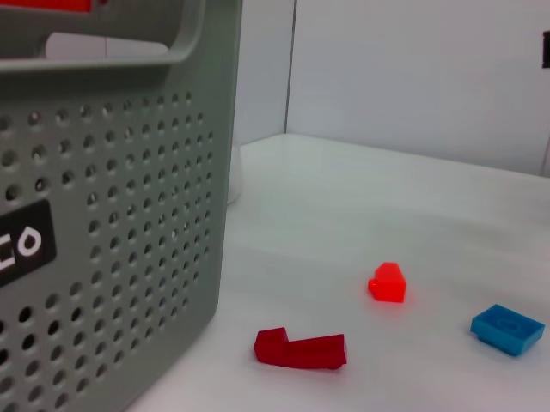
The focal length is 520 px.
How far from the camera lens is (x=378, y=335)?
1.042 ft

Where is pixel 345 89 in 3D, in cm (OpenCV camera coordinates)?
(11.7, -18.8, 81.8)

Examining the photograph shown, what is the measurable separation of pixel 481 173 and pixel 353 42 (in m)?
0.272

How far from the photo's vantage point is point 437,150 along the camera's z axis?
788 mm

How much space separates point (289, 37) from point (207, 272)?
62.1 cm

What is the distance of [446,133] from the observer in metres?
0.776

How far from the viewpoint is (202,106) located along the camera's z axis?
0.781 ft

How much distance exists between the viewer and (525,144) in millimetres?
739

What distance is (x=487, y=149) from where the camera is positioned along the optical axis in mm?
760

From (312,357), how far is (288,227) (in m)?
0.207

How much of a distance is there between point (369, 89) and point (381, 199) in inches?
11.47

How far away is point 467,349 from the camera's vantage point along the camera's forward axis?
1.017 ft

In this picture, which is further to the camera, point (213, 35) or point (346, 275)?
point (346, 275)

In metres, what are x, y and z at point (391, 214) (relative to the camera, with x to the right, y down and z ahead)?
(0.122, 0.004, 0.527)

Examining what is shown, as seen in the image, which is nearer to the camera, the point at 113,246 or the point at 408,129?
the point at 113,246

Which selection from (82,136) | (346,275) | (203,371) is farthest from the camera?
(346,275)

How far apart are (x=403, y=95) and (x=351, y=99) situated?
0.079 meters

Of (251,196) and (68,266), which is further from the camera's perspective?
(251,196)

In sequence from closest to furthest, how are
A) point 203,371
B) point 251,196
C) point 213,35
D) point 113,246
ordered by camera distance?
1. point 113,246
2. point 213,35
3. point 203,371
4. point 251,196

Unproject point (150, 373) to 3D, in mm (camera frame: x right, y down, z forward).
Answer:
(-55, 76, 245)

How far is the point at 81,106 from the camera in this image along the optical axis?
0.170 m

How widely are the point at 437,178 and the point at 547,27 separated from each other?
0.810 feet

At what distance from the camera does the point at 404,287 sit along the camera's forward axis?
1.161 feet
